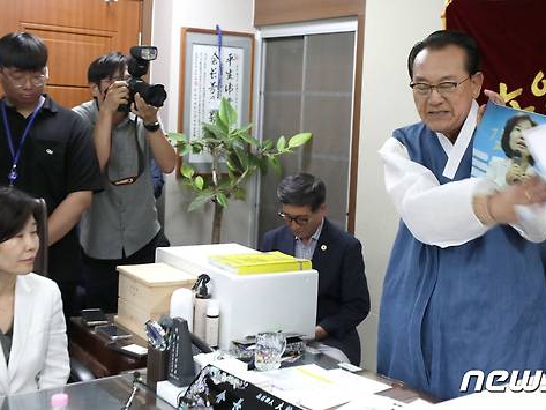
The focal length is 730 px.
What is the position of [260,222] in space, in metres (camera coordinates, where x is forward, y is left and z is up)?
(4.51, 0.08, -0.11)

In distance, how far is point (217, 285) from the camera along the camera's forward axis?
6.40 feet

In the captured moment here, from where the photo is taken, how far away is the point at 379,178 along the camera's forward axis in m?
3.54

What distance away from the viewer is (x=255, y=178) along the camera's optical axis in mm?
4476

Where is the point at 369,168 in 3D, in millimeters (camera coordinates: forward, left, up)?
(3595, -476, 182)

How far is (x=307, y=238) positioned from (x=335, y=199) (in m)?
1.20

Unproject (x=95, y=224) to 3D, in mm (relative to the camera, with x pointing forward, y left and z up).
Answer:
(3007, 745, -82)

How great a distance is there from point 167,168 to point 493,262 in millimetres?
1830

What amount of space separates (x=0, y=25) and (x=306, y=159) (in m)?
1.78

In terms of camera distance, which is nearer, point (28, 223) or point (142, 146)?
point (28, 223)

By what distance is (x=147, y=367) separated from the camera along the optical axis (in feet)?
5.82

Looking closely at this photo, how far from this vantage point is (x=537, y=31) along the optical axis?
2.90 m

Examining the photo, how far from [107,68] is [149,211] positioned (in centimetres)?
63

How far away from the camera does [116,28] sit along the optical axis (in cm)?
411

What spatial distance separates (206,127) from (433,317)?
104 inches

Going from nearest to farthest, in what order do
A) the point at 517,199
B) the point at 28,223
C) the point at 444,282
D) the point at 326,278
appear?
1. the point at 517,199
2. the point at 444,282
3. the point at 28,223
4. the point at 326,278

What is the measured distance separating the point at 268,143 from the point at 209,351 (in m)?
2.53

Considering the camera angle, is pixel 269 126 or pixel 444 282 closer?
pixel 444 282

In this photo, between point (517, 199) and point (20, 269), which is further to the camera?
point (20, 269)

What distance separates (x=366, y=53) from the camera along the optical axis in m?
3.58

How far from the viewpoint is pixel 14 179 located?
8.39ft

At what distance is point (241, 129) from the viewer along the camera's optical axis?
160 inches

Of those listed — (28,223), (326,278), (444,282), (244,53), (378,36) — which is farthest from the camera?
(244,53)
